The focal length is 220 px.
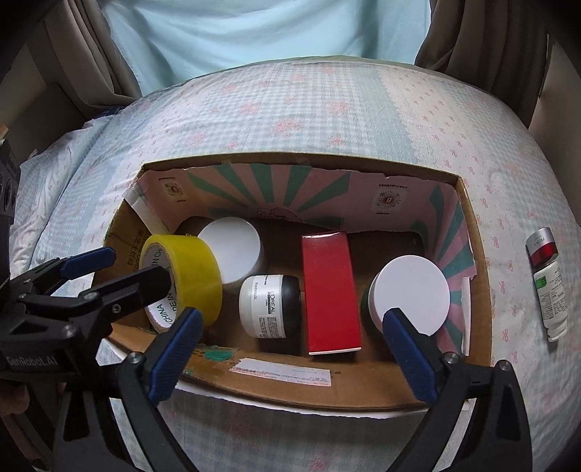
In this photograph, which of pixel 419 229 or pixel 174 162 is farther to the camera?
pixel 419 229

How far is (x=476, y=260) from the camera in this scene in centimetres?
11.3

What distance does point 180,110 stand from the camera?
42.7 cm

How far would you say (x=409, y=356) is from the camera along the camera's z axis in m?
0.08

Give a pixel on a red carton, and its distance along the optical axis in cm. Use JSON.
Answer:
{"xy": [330, 291], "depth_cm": 17.4}

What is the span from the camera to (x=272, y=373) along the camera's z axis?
0.422 feet

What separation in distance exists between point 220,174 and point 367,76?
0.45 m

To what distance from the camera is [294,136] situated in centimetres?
30.7

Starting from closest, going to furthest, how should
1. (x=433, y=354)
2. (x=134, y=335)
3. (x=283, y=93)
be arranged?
(x=433, y=354) < (x=134, y=335) < (x=283, y=93)

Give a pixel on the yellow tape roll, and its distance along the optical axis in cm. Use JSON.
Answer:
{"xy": [189, 276], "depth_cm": 15.7}

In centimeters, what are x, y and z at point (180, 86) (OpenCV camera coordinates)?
(-35.2, -51.9, 50.3)

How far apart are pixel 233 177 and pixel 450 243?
0.661ft

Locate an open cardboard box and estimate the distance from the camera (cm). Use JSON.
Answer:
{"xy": [291, 390], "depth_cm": 10.6}

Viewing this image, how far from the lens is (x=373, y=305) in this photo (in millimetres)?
152

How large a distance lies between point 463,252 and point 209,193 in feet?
0.78

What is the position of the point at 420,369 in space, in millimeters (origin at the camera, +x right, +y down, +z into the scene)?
(51, 47, 67)

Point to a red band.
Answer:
(544, 255)

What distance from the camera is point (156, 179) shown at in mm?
203

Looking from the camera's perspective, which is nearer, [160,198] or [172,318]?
[172,318]

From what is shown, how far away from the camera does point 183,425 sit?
0.16 meters

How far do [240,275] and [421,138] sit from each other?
0.33 meters
